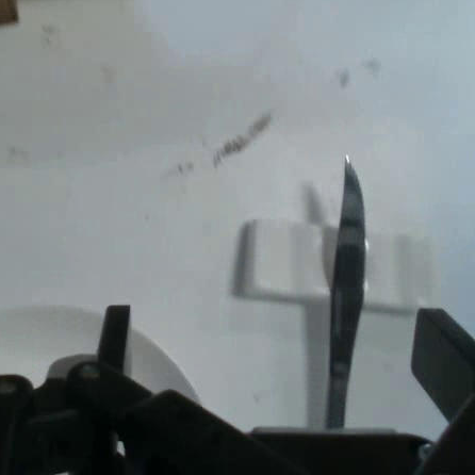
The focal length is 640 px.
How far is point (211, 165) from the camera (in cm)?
37.3
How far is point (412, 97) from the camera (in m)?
0.390
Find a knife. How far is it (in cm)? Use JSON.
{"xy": [350, 246], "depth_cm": 35.0}
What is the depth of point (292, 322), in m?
0.360
